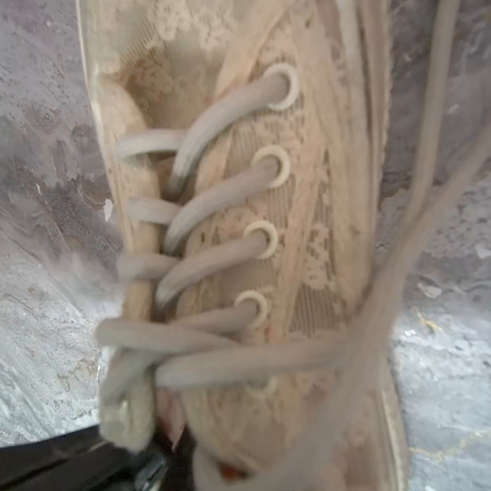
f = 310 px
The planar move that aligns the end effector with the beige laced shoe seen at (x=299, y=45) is 18 millimeters to the right and 97 millimeters up.
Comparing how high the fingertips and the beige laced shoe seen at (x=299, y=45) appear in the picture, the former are lower.
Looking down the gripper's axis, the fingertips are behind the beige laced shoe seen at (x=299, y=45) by 30 millimeters.
